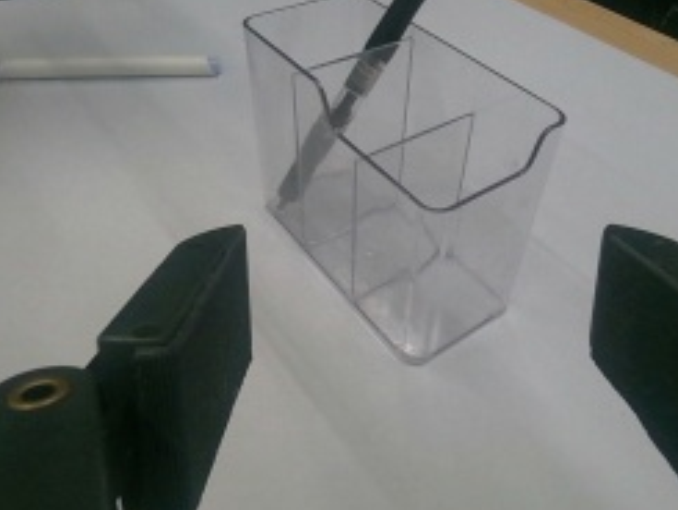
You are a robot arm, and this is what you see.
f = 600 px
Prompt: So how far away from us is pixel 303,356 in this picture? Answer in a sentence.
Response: Seen from the camera, pixel 303,356 lies at a depth of 25.3 cm.

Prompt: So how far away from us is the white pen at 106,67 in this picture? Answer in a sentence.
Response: Seen from the camera, the white pen at 106,67 lies at a depth of 40.3 cm.

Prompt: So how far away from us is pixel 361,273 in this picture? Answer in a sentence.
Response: Seen from the camera, pixel 361,273 lies at a depth of 24.8 cm.

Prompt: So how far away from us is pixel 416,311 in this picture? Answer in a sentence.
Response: Seen from the camera, pixel 416,311 lies at a depth of 22.7 cm.

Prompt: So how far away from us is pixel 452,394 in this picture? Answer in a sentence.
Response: Seen from the camera, pixel 452,394 lies at a depth of 24.1 cm.

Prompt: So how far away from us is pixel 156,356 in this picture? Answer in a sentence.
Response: Seen from the camera, pixel 156,356 lies at a depth of 6.7 cm.

